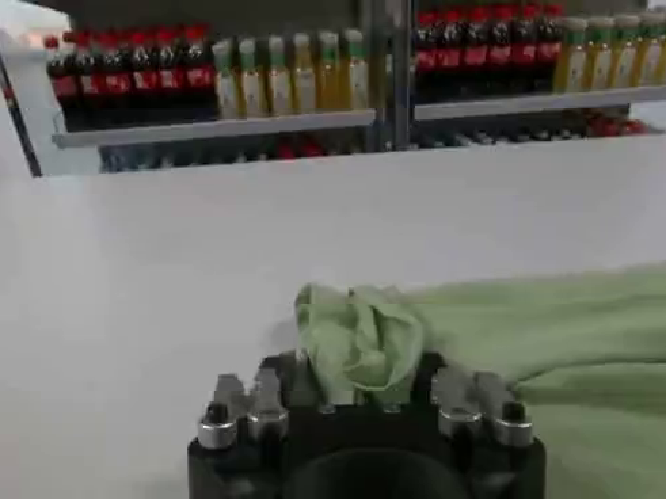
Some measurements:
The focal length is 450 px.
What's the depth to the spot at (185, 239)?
Its depth is about 0.398 m.
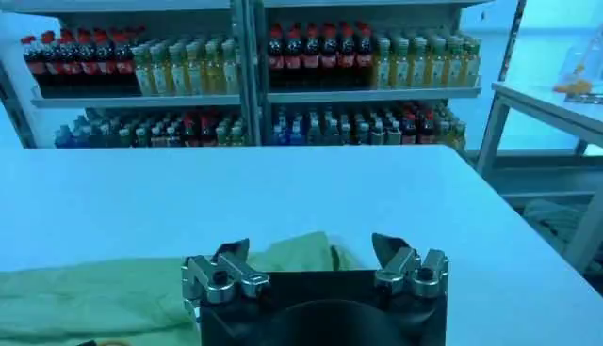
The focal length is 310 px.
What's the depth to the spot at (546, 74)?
Its depth is about 1.800 m.
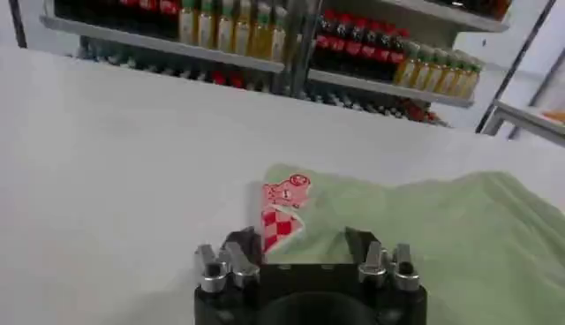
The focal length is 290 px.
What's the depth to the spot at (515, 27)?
Its depth is about 1.958 m.
